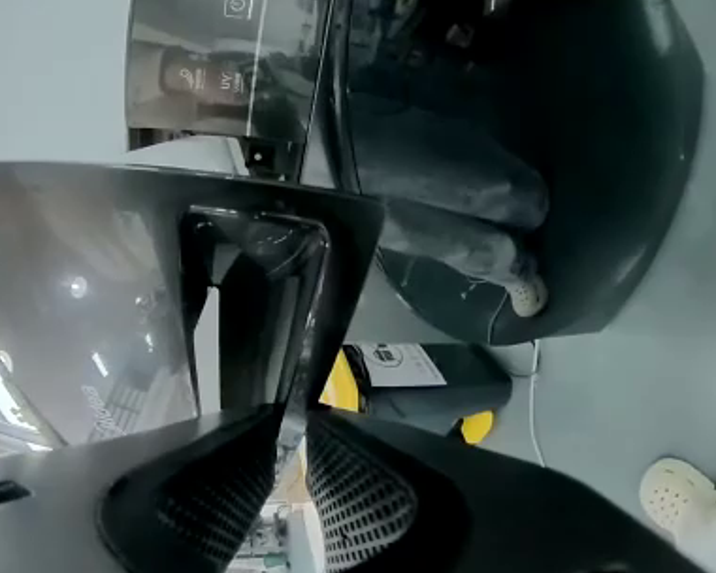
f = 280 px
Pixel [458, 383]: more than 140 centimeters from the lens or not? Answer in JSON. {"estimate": false}
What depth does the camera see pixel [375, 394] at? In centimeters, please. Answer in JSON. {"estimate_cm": 61.0}
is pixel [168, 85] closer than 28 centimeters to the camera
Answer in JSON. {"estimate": true}
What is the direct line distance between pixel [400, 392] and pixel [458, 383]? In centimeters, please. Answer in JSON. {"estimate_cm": 17.9}
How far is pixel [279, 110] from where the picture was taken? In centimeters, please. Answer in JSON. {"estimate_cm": 15.6}
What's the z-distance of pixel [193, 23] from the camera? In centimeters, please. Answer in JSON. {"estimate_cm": 11.1}
